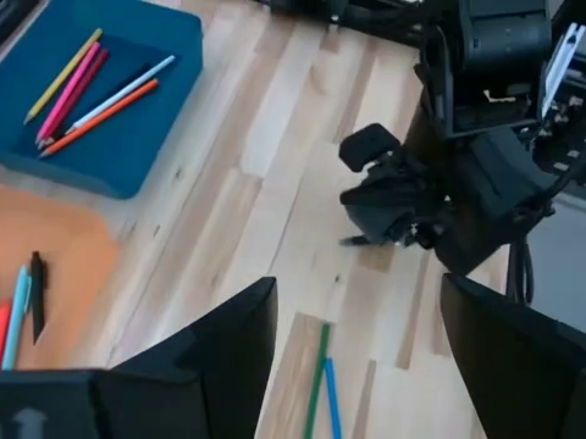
- Which way must you shift to be aligned with the black pen at (37, 262): left or right?
A. left B. right
- A
- Would a 38cm advance of the TCP along its approach vector fall short of the blue pen at (22, 281)?
A. Yes B. No
- B
- Looking at this frame, should the TCP go left to align with the blue pen at (22, 281)?
A. Yes B. No
- A
